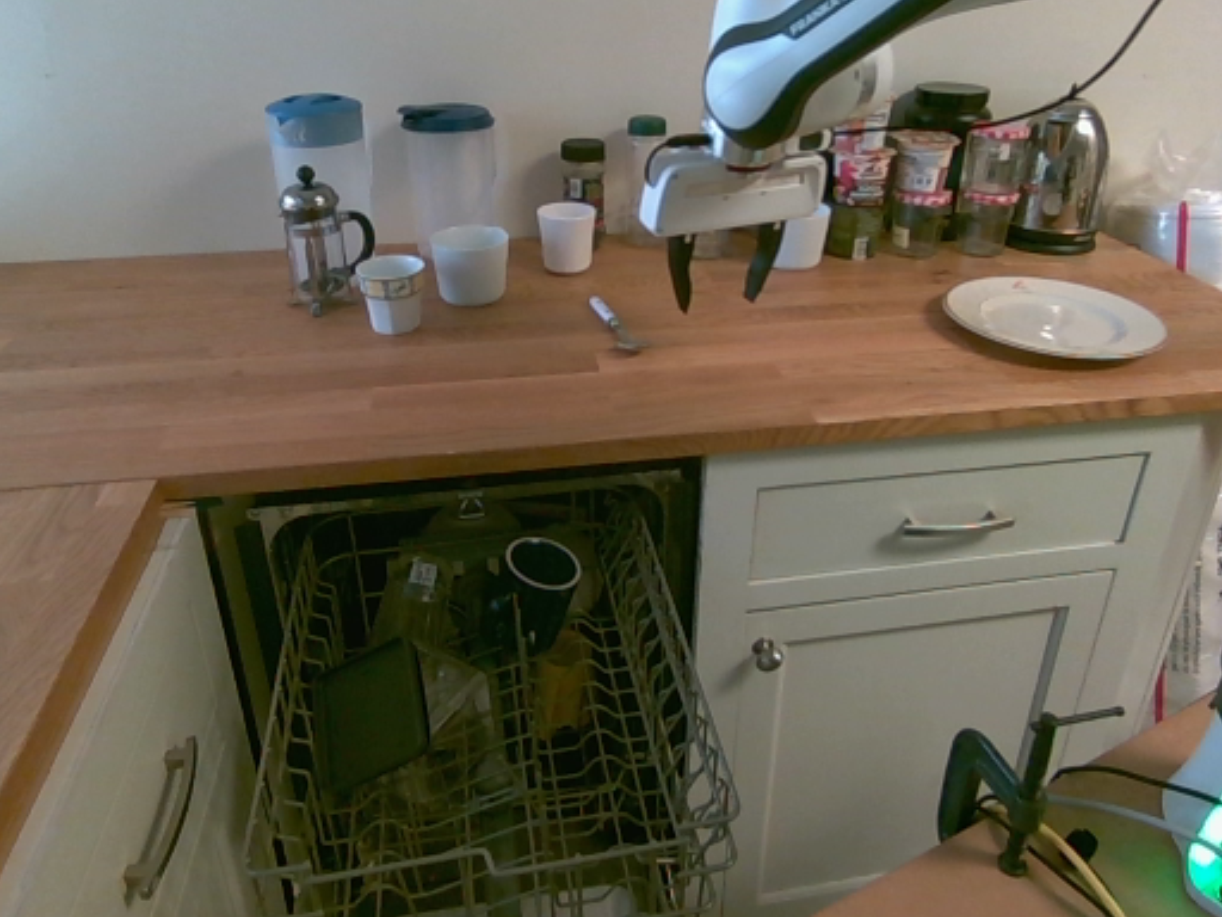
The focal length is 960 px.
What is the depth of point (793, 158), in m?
0.939
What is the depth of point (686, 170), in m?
0.907
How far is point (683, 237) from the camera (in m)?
0.955
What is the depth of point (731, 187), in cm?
94.2
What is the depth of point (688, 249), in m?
0.965
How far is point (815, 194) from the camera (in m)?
0.986
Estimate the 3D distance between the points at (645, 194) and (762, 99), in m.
0.210
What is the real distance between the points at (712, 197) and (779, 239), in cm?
11.3
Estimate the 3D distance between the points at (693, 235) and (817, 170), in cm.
14.3
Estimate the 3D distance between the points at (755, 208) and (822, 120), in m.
0.186
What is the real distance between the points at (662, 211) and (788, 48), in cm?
23.3
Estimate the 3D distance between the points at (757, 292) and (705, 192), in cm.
15.4
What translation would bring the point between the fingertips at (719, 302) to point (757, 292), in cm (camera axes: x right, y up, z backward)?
4.1, 1.0, 0.0
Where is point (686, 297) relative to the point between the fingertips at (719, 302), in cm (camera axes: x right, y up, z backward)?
-4.0, 0.3, 3.8
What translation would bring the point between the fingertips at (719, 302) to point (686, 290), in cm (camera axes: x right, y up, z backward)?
-4.0, 1.0, 4.3
